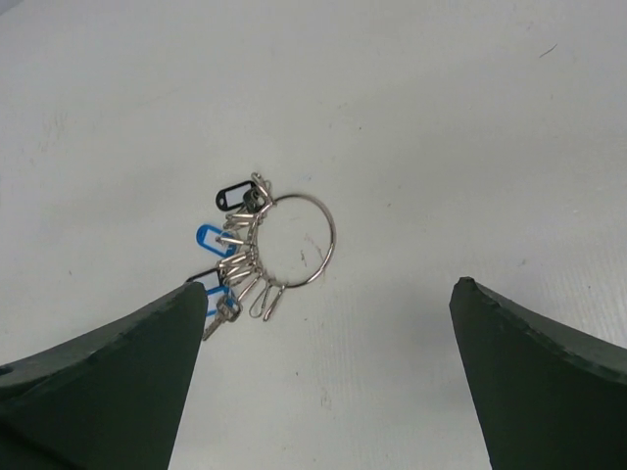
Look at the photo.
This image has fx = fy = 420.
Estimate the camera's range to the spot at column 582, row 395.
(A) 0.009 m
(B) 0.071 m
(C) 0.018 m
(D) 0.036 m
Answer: B
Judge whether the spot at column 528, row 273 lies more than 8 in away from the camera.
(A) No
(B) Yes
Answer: B
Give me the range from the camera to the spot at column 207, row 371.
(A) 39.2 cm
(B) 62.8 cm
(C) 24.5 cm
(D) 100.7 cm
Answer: A
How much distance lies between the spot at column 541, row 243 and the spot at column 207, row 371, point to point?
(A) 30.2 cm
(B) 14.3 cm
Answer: A
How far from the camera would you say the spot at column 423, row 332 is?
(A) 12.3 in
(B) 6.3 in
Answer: A
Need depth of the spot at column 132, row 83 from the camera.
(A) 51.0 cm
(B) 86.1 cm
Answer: A
